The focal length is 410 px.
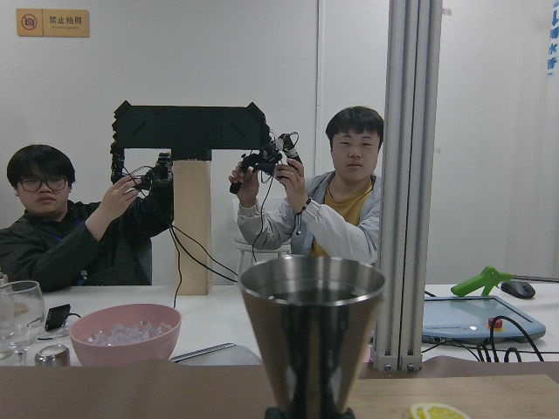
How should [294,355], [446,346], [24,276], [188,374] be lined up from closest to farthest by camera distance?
[294,355], [188,374], [446,346], [24,276]

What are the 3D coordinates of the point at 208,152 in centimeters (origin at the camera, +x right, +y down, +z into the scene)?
(-20.6, -17.2, 117.0)

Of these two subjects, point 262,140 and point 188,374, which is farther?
point 262,140

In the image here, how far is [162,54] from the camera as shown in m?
2.347

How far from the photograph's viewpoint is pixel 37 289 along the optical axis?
664 millimetres

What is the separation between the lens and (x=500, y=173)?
2.558 meters

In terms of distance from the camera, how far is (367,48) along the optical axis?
7.935 feet

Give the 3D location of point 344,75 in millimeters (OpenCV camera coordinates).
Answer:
(386, -816, 2430)

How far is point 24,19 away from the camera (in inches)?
89.40

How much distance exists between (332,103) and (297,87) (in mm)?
230

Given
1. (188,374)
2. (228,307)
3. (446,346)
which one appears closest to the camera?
(188,374)

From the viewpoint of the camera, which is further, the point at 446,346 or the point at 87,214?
the point at 87,214

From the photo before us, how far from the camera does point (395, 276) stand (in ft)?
1.826

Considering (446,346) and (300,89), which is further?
(300,89)

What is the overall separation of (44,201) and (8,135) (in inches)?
53.73

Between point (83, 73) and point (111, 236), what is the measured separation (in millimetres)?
1327

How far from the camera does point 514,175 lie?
2567 mm

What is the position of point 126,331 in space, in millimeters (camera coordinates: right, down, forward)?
(-299, 232, 790)

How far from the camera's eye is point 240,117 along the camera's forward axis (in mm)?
1132

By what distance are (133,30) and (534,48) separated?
239.9 cm

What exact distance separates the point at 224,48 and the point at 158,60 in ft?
1.262

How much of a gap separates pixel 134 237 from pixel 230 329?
79.9cm

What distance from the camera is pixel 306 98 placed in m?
2.433
